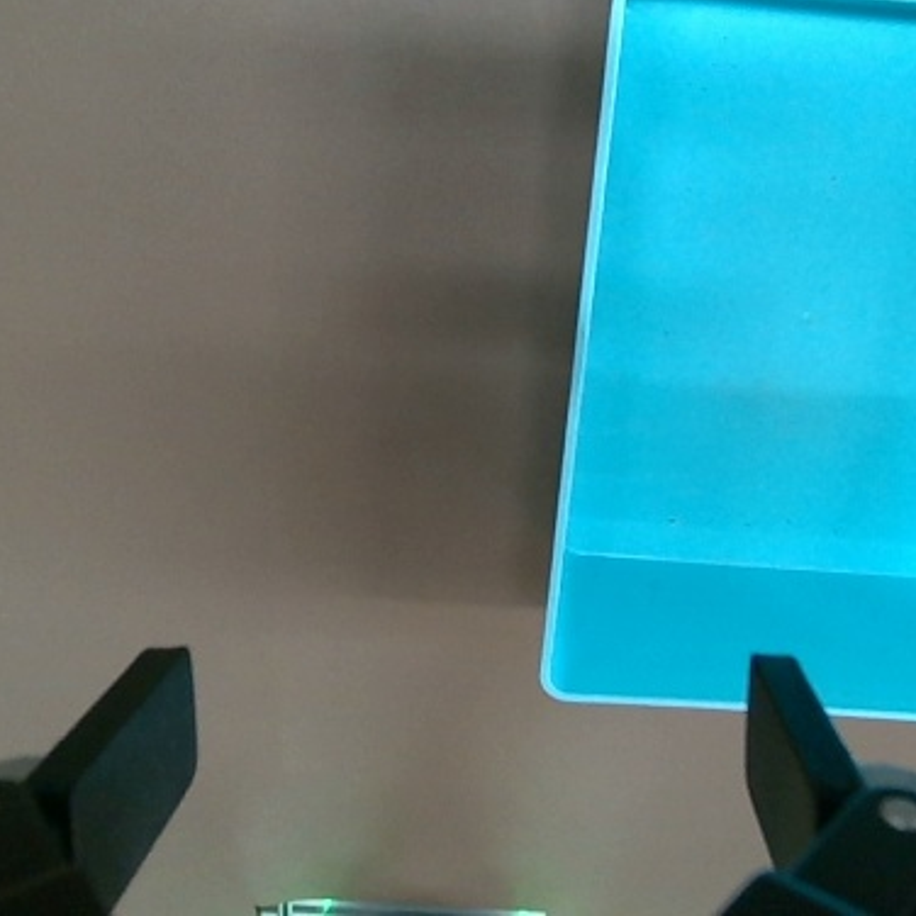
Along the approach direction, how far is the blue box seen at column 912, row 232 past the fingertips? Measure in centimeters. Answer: 30.0
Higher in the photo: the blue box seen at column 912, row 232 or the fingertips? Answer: the blue box seen at column 912, row 232
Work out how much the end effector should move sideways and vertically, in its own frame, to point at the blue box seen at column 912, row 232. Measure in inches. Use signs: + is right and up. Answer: 7.6, 3.0
